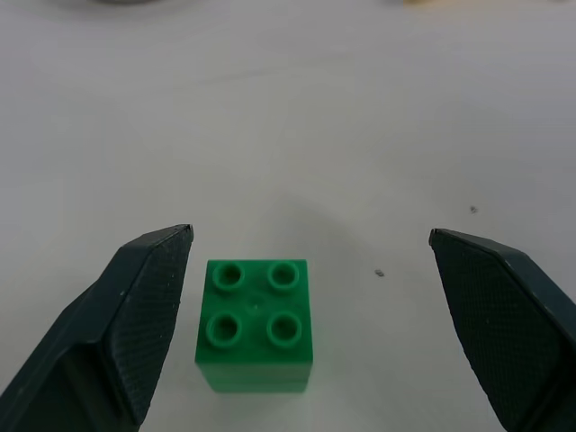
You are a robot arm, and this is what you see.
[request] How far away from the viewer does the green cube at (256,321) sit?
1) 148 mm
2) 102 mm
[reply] 2
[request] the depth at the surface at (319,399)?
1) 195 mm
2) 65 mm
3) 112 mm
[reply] 3
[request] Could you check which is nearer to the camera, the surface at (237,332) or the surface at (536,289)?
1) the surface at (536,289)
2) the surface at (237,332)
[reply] 1
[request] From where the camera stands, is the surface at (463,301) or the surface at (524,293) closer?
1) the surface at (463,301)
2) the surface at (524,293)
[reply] 2
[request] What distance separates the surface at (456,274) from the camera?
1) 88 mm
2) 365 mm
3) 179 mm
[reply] 1
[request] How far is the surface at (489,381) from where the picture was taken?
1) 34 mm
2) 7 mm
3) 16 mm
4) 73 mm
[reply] 4
